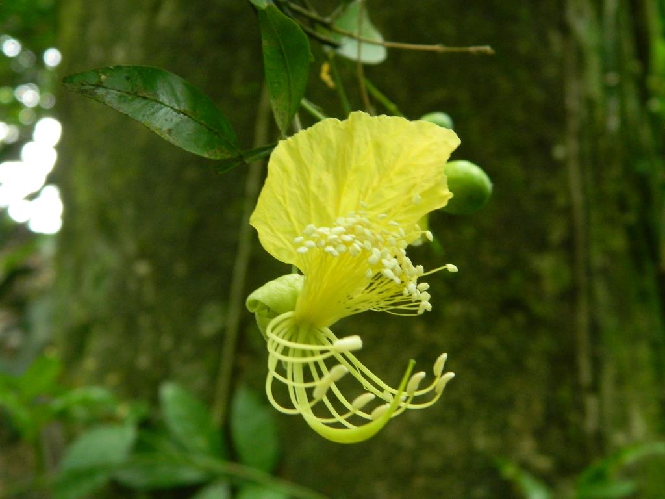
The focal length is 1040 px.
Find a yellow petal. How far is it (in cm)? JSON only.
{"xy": [352, 177], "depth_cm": 22.6}
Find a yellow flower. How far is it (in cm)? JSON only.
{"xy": [345, 261], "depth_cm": 23.4}
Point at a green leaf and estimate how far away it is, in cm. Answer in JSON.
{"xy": [161, 106], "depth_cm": 21.5}
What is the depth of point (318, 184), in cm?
22.4
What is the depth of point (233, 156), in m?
0.219
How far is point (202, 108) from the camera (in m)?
0.220
